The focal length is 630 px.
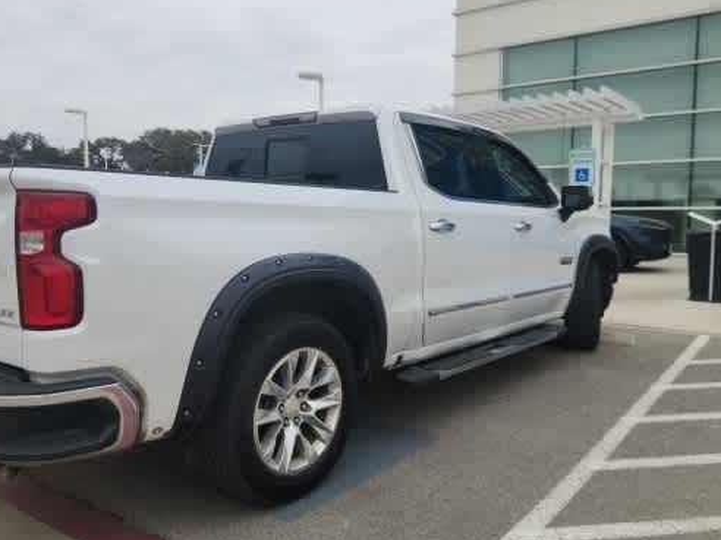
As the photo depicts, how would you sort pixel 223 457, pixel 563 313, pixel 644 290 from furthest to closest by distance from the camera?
pixel 644 290 → pixel 563 313 → pixel 223 457

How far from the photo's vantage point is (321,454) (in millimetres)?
2926

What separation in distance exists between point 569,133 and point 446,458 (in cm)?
1480

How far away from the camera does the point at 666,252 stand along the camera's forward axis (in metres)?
12.3

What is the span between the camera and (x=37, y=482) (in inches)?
121

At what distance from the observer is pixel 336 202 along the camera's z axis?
2931 mm

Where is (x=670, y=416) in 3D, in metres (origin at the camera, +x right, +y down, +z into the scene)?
(2.00, 0.94, 4.10)

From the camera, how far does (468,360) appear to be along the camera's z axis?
3.76 m

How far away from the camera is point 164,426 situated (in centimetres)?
229

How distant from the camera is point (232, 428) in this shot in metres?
2.47

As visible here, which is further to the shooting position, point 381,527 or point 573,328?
point 573,328

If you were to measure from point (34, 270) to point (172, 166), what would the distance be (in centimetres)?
319

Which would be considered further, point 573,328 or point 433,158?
point 573,328

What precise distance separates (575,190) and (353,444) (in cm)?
269

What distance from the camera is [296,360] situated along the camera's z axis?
2.78 meters

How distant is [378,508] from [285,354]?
2.70 ft

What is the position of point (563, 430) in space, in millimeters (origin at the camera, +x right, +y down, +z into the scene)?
(1217, 966, 3818)

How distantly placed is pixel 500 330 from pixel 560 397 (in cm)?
68

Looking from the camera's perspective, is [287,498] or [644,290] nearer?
[287,498]

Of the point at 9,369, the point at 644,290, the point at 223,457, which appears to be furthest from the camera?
the point at 644,290

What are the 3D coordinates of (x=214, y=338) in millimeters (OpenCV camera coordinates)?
(-540, 255, 2351)

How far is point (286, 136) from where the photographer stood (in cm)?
381

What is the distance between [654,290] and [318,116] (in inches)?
311
